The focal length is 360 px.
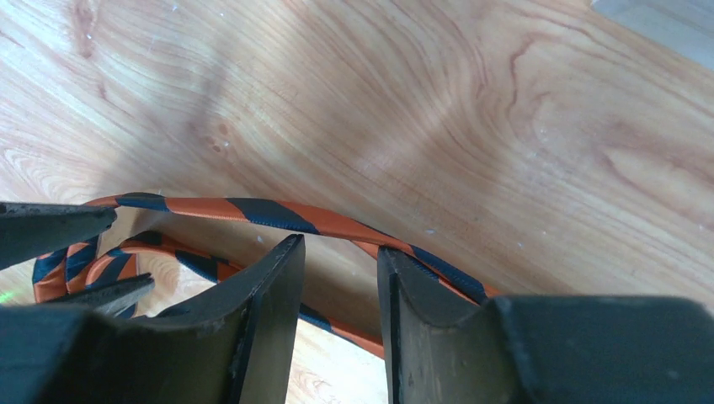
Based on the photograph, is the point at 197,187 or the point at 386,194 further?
the point at 197,187

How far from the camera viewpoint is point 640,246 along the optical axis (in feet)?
0.420

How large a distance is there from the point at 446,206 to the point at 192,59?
13.3 centimetres

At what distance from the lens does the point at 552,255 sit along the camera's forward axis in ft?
0.459

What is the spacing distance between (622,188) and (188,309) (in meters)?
0.140

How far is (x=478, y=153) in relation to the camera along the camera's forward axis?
137mm

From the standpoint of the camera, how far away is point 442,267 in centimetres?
15.3

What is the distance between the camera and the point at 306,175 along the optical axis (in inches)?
6.54

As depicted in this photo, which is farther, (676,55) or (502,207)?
(502,207)

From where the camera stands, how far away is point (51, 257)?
0.209m

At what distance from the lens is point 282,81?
154 millimetres

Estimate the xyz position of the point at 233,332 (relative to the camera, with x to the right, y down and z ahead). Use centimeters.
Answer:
(-2.2, 2.5, 6.7)

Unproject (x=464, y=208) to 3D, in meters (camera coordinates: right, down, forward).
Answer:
(0.045, 0.003, 0.146)

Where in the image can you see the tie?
(253, 213)

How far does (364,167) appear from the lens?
155mm

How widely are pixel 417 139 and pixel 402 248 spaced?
46 millimetres

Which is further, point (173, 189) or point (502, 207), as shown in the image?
point (173, 189)
